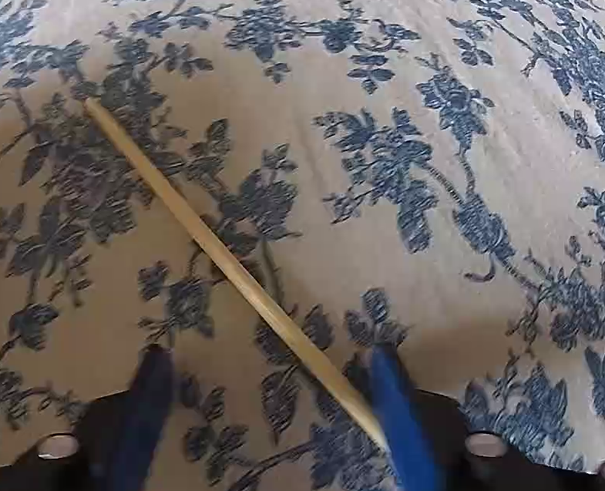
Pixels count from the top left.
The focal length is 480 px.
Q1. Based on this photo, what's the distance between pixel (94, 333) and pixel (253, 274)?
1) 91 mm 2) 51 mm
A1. 2)

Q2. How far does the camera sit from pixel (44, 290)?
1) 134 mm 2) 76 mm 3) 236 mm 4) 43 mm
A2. 1)

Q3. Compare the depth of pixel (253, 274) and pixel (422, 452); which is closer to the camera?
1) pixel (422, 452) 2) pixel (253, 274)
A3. 1)

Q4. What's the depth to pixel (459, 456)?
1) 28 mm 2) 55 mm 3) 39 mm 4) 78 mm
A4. 4)

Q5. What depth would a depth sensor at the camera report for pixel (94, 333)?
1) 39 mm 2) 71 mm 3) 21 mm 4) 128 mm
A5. 4)

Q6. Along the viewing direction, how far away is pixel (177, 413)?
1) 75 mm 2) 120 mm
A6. 2)

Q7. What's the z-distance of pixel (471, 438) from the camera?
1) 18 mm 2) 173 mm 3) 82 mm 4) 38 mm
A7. 3)

